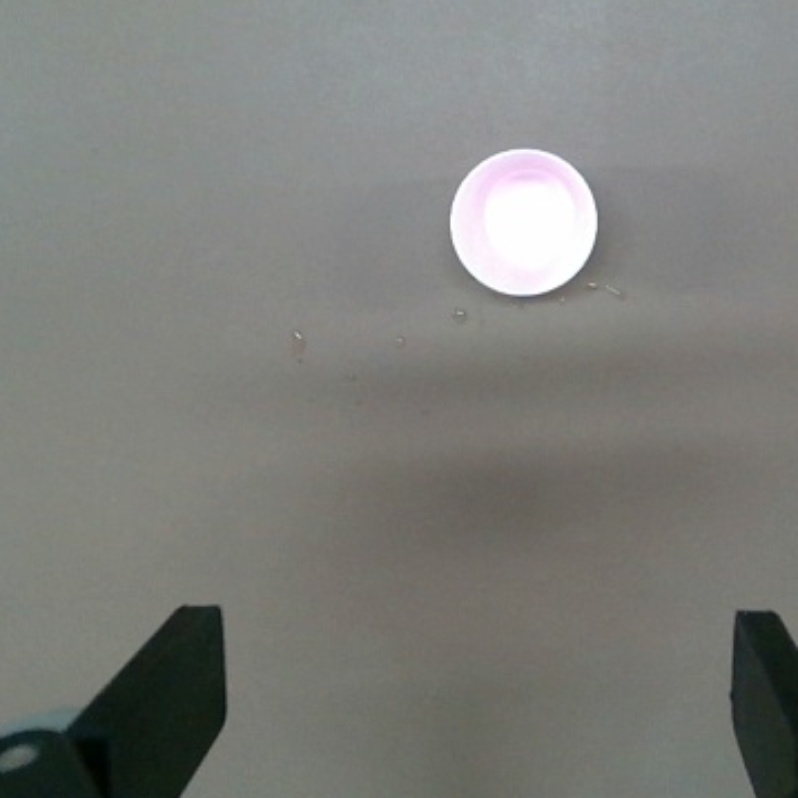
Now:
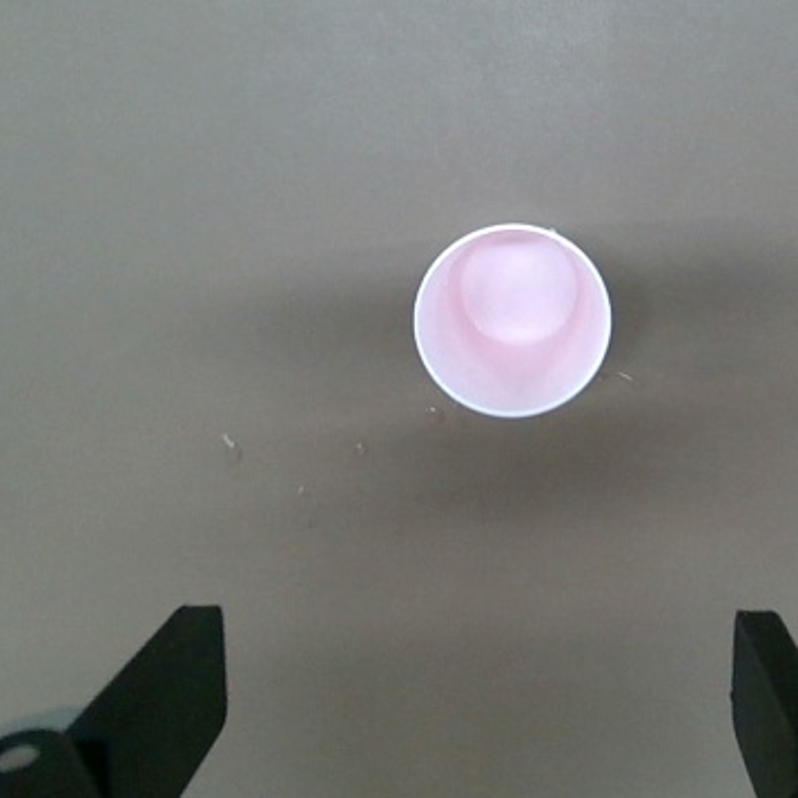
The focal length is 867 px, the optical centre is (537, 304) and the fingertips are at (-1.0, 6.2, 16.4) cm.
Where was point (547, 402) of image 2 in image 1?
[548, 285]
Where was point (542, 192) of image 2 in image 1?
[550, 140]
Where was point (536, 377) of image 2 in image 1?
[540, 276]
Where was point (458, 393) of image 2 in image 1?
[481, 277]
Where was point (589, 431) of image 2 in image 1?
[581, 334]
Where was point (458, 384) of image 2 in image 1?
[481, 273]
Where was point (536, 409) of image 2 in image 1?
[540, 289]
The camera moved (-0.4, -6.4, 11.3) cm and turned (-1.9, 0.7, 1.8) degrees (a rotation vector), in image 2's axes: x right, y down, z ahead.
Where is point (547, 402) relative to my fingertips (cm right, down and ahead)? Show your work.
Match in image 1: (548, 285)
Lens distortion: small
Without the rotation = (548, 285) rotated by (1.9, -0.7, -1.8) degrees = (536, 256)
Parallax in y = 256 − 402 = -146 px
Pixels from centre = 256 − 304 = -48 px
Depth = (focal length × move down − pixels from centre × move ahead) / parallax = (867 × (-6.4) − (-48) × 11.3) / (-146) = (-5548.8 − (-542.4)) / (-146) = -5006.4 / (-146) = 34.3 cm
Right of the camera = (x − centre x) × depth / focal length = (547 − 537) × 34.3 / 867 = 0.4 cm
Down from the camera = (y − centre y) × depth / focal length = (402 − 304) × 34.3 / 867 = 3.9 cm
Offset = (right, down, depth) − fingertips = (0.4, 3.9, 34.3) − (-1.0, 6.2, 16.4) = (1.4, -2.3, 17.9) cm
Between the fingers? no
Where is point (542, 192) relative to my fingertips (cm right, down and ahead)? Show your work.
Match in image 1: (550, 140)
Lens distortion: small
Without the rotation = (550, 140) rotated by (1.9, -0.7, -1.8) degrees = (534, 110)
Parallax in y = 110 − 192 = -82 px
Pixels from centre = 110 − 304 = -194 px
Depth = (focal length × move down − pixels from centre × move ahead) / parallax = (867 × (-6.4) − (-194) × 11.3) / (-82) = (-5548.8 − (-2192.2)) / (-82) = -3356.6 / (-82) = 40.9 cm
Right of the camera = (x − centre x) × depth / focal length = (542 − 537) × 40.9 / 867 = 0.2 cm
Down from the camera = (y − centre y) × depth / focal length = (192 − 304) × 40.9 / 867 = -5.3 cm
Offset = (right, down, depth) − fingertips = (0.2, -5.3, 40.9) − (-1.0, 6.2, 16.4) = (1.2, -11.5, 24.5) cm
Between the fingers? no
